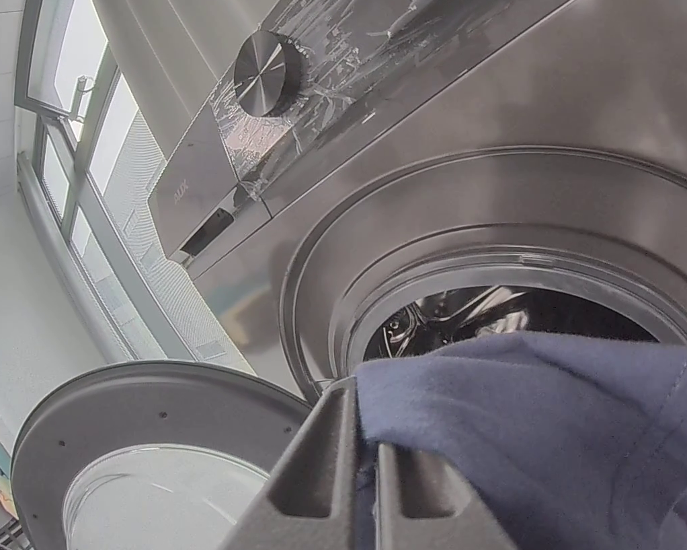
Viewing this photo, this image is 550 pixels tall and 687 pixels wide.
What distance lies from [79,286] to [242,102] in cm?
367.2

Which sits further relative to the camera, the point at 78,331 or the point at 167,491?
the point at 78,331

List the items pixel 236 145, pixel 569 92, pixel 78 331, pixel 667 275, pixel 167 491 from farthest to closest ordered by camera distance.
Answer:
pixel 78 331
pixel 167 491
pixel 236 145
pixel 667 275
pixel 569 92

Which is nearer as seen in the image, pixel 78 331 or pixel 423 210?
pixel 423 210

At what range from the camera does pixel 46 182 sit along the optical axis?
282.4 centimetres

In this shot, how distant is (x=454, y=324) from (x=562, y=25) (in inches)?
22.41

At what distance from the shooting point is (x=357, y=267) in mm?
282

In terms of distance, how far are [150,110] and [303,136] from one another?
47.74 inches

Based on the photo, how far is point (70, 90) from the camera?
188.0cm

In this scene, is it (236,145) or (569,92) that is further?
(236,145)

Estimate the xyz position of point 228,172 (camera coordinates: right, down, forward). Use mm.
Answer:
(-100, -85, 283)

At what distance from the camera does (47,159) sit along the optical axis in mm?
2575

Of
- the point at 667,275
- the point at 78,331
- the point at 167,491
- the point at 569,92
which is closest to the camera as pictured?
the point at 569,92

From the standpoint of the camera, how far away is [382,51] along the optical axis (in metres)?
0.165

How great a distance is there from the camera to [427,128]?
184 mm

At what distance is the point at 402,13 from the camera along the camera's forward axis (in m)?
0.148

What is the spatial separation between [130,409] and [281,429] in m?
0.160

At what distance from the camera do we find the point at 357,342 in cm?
32.0

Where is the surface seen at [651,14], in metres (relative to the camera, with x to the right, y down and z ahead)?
(0.143, -0.111, 0.095)

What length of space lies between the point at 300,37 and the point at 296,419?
1.184 ft

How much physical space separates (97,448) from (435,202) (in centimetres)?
42.1

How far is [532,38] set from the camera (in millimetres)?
130

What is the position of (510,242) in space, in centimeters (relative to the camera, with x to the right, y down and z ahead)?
(10.5, -1.7, 20.5)
